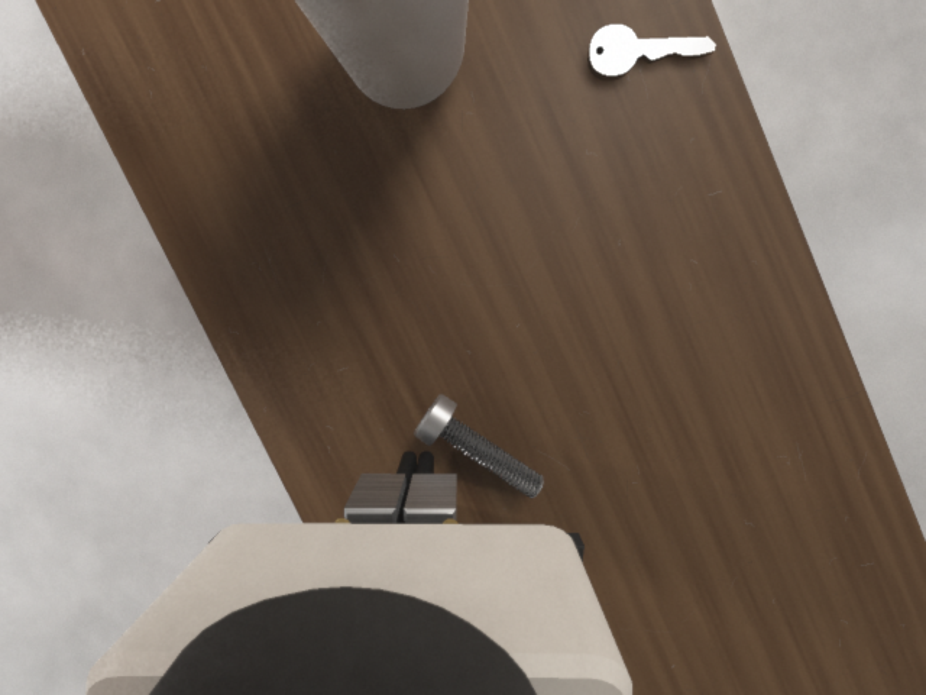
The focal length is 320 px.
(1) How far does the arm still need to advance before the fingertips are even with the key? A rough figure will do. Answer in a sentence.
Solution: The gripper's remaining advance to be level with the key is 3 cm.
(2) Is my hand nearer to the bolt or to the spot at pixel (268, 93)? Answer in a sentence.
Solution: Of the bolt and the spot at pixel (268, 93), the one the claw is nearest to is the bolt.
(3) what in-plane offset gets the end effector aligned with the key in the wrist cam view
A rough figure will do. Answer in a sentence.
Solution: The horizontal and vertical correction to target the key is 9 cm right and 18 cm up.
